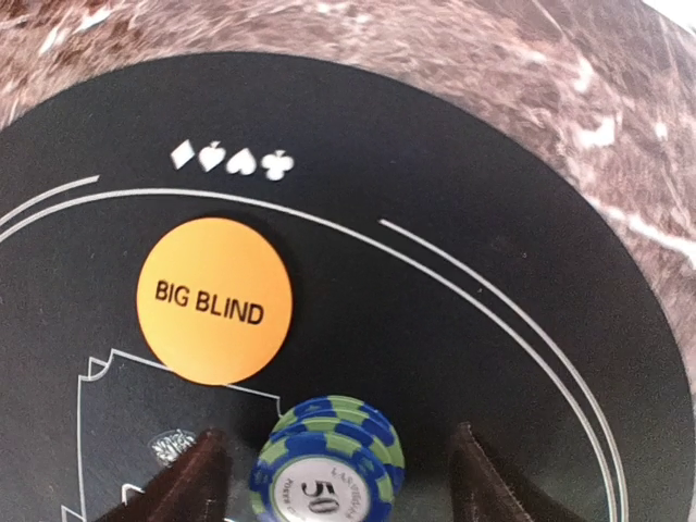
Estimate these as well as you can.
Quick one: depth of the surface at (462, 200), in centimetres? approximately 10.7 centimetres
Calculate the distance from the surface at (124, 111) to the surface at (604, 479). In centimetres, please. approximately 22.3 centimetres
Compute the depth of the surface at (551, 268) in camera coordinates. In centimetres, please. approximately 10.5 centimetres
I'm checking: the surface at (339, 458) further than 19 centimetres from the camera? no
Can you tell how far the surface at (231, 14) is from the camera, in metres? approximately 0.116 metres
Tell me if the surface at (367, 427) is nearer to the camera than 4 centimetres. no
